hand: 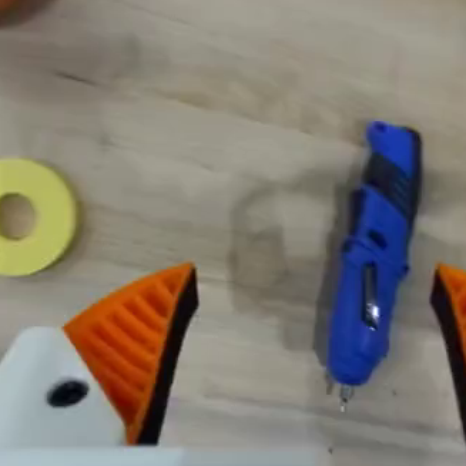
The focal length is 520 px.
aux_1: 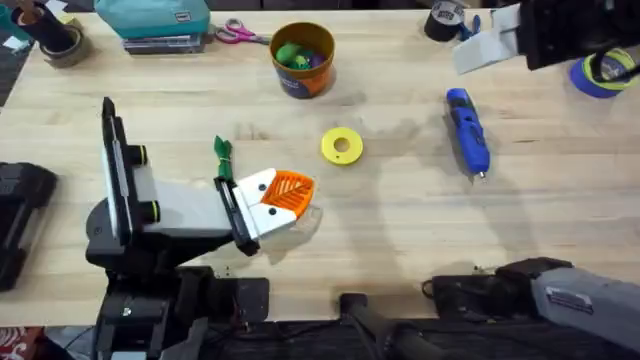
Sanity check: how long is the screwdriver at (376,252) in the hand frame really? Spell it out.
Twenty-two centimetres
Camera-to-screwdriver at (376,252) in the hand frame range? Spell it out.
Thirty-nine centimetres
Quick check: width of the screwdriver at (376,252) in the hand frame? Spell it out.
Five centimetres
